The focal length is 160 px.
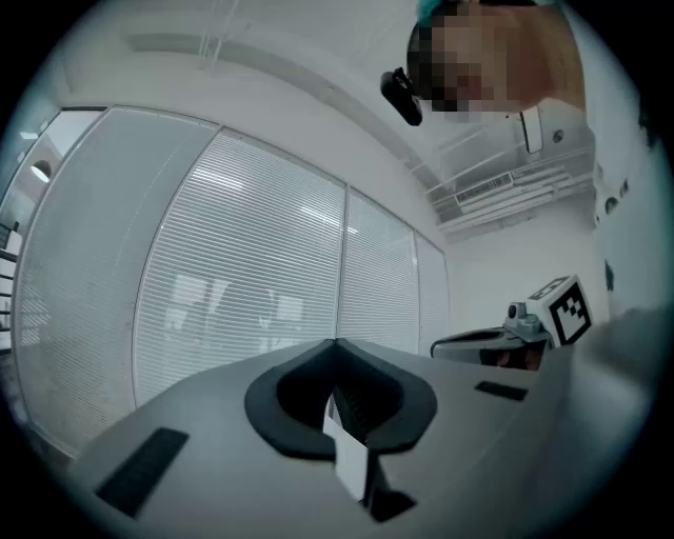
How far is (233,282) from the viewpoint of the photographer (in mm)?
687

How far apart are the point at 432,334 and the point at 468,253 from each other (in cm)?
172.5

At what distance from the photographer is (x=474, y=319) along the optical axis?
82.85 inches

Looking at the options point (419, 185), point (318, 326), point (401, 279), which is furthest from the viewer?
point (419, 185)

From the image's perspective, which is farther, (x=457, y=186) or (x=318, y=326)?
(x=457, y=186)

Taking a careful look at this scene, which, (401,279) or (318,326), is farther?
(401,279)

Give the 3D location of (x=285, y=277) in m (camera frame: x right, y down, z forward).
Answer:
(-0.283, 0.056, 0.852)

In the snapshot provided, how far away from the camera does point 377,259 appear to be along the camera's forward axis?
4.396 ft

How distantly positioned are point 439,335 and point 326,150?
2618 millimetres

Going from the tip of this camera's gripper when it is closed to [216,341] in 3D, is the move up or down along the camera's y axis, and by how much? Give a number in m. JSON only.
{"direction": "down", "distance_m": 0.287}

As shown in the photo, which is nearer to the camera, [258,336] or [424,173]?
[258,336]

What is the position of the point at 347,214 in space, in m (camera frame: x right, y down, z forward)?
(0.078, -0.423, 1.223)

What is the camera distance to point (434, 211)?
102.39 inches

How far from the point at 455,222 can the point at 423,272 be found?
134.0 cm

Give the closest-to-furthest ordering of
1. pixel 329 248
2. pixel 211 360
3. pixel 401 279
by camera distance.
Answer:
pixel 211 360, pixel 329 248, pixel 401 279

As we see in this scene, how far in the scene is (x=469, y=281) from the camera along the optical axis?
2.31 metres

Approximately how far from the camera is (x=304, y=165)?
1.07m

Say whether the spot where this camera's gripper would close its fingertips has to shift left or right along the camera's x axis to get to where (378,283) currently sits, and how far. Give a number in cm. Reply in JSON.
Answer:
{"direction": "right", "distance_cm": 33.7}

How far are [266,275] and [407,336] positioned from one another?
1.39m

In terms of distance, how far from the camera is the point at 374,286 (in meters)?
1.26

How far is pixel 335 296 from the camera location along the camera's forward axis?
3.352ft

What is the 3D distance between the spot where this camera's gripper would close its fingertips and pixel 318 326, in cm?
86.5

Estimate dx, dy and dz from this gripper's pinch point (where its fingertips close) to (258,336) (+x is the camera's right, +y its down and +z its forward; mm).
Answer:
(-399, 291, 597)

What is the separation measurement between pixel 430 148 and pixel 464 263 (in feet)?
6.60

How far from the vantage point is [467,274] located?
2354 millimetres

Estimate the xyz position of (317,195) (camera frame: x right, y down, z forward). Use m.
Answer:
(-0.143, -0.526, 1.092)

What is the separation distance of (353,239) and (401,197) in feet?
3.89
